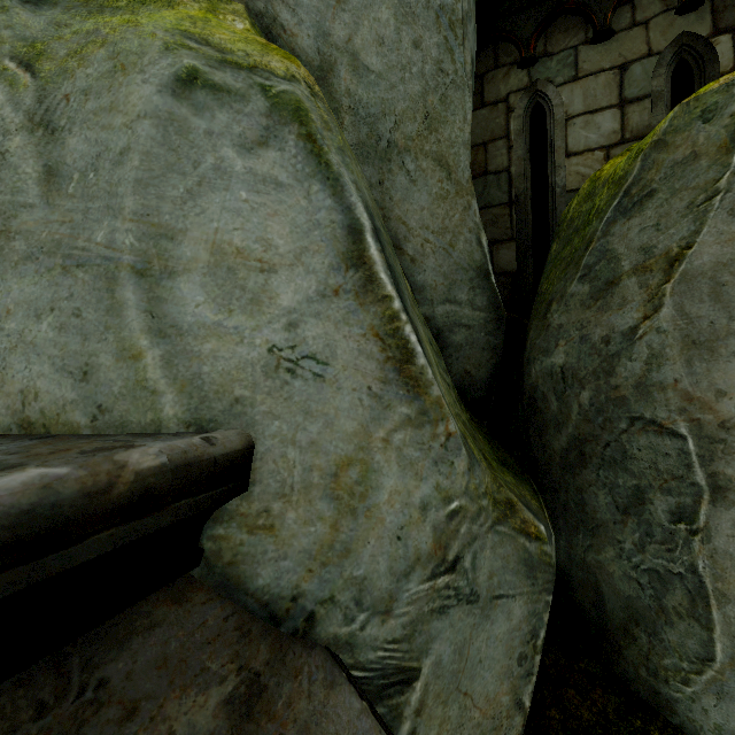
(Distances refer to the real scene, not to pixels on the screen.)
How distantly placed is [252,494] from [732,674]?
1724 millimetres

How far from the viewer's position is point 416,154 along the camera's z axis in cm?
204

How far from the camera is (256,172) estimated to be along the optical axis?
3.88 feet

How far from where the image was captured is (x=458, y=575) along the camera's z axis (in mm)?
1210

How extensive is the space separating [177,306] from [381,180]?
54.3 inches

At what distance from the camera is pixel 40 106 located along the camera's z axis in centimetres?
120

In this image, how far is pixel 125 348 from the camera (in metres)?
1.06

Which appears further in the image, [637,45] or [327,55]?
[637,45]

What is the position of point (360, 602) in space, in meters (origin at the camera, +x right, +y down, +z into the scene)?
(-0.02, 0.68, 1.06)

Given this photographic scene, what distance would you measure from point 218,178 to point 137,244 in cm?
32

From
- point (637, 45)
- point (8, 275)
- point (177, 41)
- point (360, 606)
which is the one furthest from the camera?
point (637, 45)

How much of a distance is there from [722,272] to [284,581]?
1782mm

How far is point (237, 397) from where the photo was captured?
1.07 metres

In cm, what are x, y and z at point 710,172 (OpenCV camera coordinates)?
(127, -72, 137)

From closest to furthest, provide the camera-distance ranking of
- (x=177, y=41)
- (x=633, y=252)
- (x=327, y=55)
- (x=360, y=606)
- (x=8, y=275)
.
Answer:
1. (x=360, y=606)
2. (x=8, y=275)
3. (x=177, y=41)
4. (x=633, y=252)
5. (x=327, y=55)

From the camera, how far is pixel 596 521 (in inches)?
67.1

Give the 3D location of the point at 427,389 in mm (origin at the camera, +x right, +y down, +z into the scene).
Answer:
(204, 76, 1241)

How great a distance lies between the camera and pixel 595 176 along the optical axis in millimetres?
2139

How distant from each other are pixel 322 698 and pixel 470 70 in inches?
114

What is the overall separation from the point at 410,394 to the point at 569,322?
1.10 m

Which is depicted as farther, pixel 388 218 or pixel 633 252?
pixel 388 218

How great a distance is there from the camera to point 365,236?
4.05 feet
